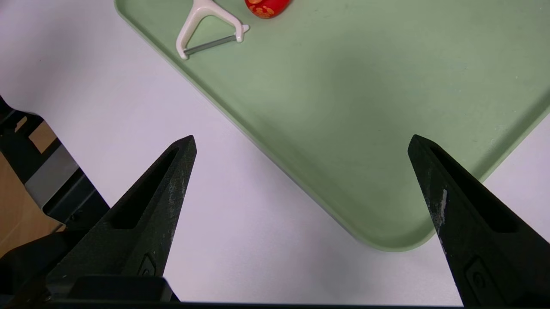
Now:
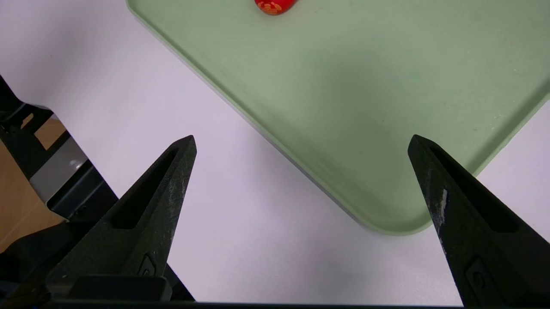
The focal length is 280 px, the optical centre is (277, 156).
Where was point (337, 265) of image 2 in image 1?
[332, 279]
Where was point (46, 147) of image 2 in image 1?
[41, 151]
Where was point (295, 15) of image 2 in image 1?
[289, 18]
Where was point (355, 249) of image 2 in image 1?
[350, 264]
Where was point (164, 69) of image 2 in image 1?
[155, 75]
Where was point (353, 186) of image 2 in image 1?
[349, 198]
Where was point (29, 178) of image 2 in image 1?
[24, 183]
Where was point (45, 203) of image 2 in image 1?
[41, 208]
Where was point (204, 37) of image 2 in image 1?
[195, 41]
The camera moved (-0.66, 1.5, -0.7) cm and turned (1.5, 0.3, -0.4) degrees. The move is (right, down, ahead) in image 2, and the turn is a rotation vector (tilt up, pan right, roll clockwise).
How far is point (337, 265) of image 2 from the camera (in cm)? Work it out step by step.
In image 1: (332, 279)
Lens distortion: small
Corrected for the turn = (332, 279) rotated by (-1.5, -0.3, 0.4) degrees = (330, 288)
Parallax in y = 288 - 265 = 23 px
Pixels from centre = 288 - 156 = 132 px
Depth = (focal length · move down - pixels from centre · move ahead) / parallax = (280 · 1.5 - 132 · (-0.7)) / 23 = (420 - (-92.4)) / 23 = 512.4 / 23 = 22.3 cm
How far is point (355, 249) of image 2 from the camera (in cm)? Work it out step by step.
In image 1: (350, 264)
Lens distortion: small
Corrected for the turn = (350, 264) rotated by (-1.5, -0.3, 0.4) degrees = (348, 273)
Parallax in y = 273 - 249 = 24 px
Pixels from centre = 273 - 156 = 117 px
Depth = (focal length · move down - pixels from centre · move ahead) / parallax = (280 · 1.5 - 117 · (-0.7)) / 24 = (420 - (-81.9)) / 24 = 501.9 / 24 = 20.9 cm
